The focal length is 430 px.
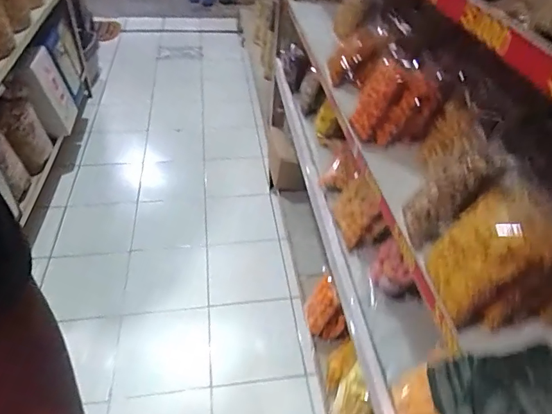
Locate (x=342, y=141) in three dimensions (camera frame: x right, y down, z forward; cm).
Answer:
(18.2, -17.9, 117.7)

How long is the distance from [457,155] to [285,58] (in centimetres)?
102.3

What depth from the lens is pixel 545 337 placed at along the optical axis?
1.614ft

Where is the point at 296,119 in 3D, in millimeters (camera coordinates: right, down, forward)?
(65, -283, 1389)

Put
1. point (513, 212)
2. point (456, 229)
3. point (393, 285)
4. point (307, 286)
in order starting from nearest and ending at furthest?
point (513, 212) → point (456, 229) → point (393, 285) → point (307, 286)

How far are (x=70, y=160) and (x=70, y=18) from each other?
2.646 ft

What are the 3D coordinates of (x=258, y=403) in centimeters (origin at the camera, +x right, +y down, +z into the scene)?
(-5.0, 58.2, 129.8)

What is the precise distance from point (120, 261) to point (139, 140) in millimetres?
724

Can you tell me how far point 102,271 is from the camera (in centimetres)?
176.7

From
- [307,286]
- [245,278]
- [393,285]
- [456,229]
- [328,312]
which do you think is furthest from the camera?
[245,278]

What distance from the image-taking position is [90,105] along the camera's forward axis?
2380 millimetres

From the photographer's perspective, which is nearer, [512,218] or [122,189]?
[512,218]

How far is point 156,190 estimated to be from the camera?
8.042 ft

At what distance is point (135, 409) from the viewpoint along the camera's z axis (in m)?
1.313

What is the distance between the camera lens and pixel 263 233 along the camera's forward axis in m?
1.845

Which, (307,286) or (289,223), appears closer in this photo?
(307,286)

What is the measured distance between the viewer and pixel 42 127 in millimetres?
1811

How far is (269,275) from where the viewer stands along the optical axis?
185.8 centimetres

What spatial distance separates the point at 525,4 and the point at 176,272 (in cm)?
153.3

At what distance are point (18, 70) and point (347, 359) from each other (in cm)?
165.6

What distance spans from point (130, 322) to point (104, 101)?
4.368 ft

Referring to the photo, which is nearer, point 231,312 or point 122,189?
point 231,312

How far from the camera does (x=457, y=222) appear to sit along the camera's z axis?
1.683 feet
